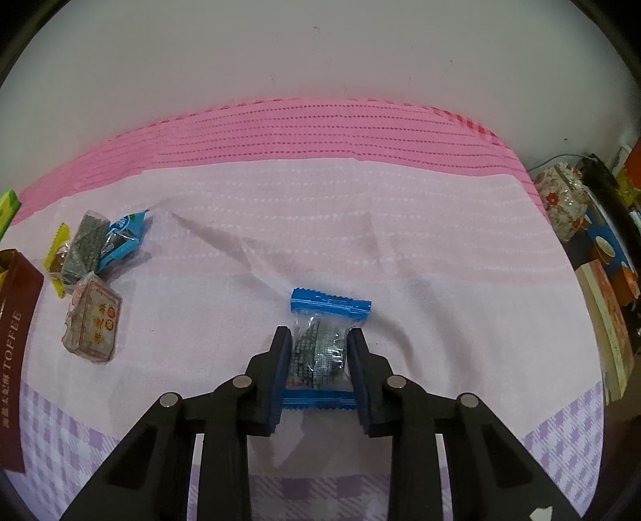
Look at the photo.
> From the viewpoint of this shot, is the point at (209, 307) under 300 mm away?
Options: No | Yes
Yes
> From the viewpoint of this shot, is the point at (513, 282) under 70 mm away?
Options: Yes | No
No
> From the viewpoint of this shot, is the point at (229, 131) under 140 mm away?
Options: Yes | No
No
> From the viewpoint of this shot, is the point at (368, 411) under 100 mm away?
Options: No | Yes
Yes
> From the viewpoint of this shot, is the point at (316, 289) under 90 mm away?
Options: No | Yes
No
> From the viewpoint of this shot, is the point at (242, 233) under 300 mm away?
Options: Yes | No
Yes
